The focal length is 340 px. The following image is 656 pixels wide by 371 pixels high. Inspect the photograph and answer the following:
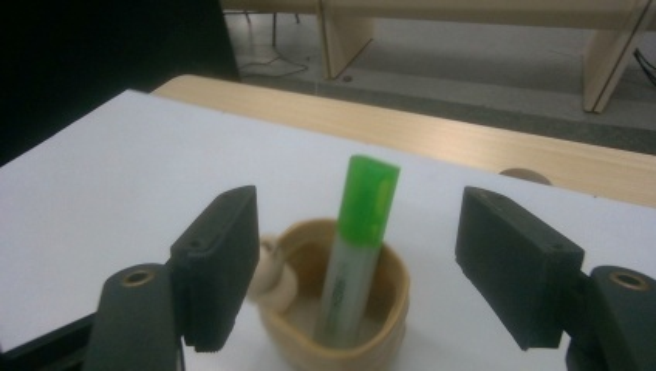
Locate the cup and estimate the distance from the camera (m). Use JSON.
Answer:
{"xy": [341, 340], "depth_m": 0.175}

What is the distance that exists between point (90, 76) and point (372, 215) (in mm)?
1114

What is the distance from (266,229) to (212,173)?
10.2 centimetres

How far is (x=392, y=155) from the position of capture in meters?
0.340

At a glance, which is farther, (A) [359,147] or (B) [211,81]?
(B) [211,81]

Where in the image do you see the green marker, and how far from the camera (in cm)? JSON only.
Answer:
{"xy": [358, 238], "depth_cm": 16.0}

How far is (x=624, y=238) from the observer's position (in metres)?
0.247

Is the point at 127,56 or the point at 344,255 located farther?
the point at 127,56

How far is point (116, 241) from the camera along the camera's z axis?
0.976 feet

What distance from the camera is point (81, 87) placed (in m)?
0.944

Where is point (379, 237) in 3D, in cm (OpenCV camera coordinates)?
(2.5, 2.5, 15.9)

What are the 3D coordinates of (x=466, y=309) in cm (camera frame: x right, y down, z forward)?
(9.2, 8.3, 22.3)

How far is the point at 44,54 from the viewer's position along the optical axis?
0.859 metres

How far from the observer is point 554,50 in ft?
5.902

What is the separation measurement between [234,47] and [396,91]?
1.237 meters

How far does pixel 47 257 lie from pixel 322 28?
154.5 centimetres

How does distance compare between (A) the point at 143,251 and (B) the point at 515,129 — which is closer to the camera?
(A) the point at 143,251

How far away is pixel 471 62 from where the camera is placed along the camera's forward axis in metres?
1.796

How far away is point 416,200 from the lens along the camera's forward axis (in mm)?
295
